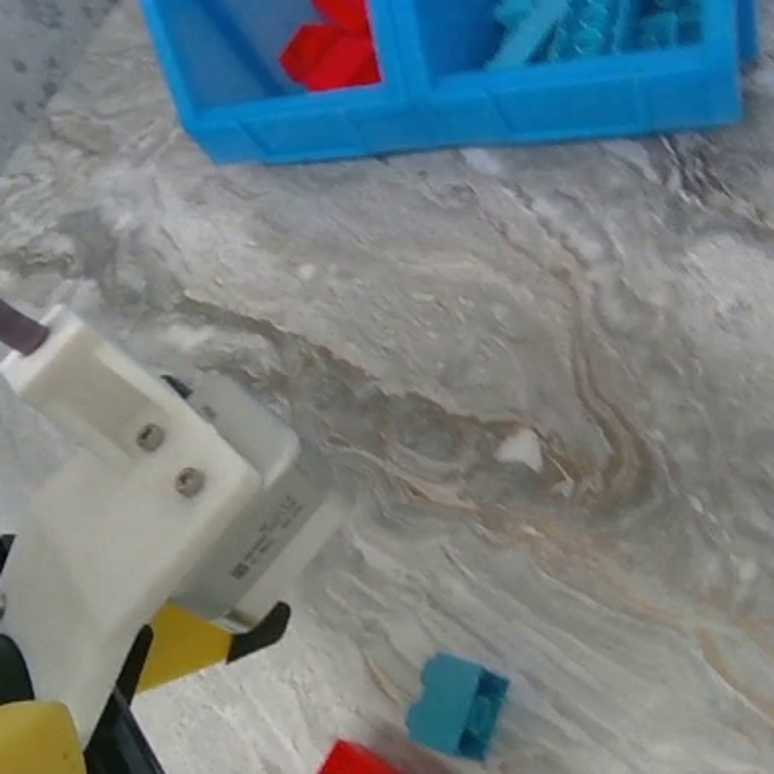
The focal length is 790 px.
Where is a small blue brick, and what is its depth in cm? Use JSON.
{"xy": [458, 706], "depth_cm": 27.0}
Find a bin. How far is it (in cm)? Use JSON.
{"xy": [474, 113], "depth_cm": 38.3}
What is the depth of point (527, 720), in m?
0.290
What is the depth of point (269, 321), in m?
0.435
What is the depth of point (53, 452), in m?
0.457
